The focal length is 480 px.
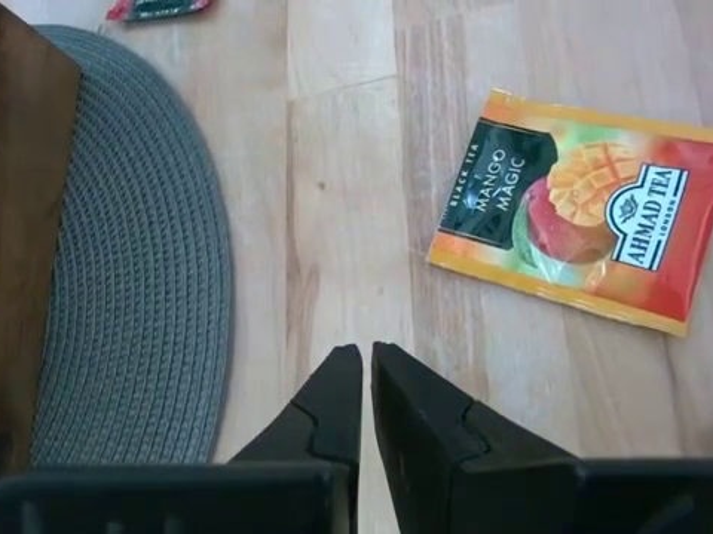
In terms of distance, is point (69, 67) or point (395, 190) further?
point (69, 67)

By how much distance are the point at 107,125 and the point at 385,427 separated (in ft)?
0.701

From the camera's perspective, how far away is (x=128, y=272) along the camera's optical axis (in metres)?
0.204

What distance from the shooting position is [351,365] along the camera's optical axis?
0.092m

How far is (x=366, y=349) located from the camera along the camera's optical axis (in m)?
0.168

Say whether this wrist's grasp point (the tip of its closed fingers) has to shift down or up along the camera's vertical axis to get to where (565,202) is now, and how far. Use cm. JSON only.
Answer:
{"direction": "up", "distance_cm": 4.0}

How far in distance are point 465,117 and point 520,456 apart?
143 millimetres

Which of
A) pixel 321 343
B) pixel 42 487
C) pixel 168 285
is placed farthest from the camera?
pixel 168 285

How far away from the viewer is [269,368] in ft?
0.576

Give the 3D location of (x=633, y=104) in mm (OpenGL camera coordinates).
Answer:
(89, 53, -163)

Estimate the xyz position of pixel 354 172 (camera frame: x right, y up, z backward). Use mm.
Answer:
(-1, 36, -185)

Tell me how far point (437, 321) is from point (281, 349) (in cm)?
5.8

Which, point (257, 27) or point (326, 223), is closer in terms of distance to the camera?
point (326, 223)

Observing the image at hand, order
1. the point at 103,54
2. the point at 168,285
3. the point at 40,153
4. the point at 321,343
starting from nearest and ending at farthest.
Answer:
the point at 321,343 < the point at 168,285 < the point at 40,153 < the point at 103,54

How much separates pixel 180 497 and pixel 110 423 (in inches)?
7.21

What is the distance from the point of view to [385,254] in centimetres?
17.4

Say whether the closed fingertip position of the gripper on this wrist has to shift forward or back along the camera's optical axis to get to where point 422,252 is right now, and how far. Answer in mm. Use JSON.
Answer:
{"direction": "forward", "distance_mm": 61}

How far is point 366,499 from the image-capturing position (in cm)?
15.6

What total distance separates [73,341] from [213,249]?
78 millimetres

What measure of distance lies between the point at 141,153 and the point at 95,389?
109 mm

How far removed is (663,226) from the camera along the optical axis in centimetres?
14.8

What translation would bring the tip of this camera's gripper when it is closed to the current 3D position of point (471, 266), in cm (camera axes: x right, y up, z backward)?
(3.7, 2.0, -5.2)

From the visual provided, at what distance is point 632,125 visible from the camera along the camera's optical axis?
16.1cm

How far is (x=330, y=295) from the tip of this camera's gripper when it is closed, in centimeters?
6.8

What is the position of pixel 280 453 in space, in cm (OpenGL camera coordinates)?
(-1.0, -2.3, -5.9)

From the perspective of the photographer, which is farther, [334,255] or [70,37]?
[70,37]

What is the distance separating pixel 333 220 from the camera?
0.183m
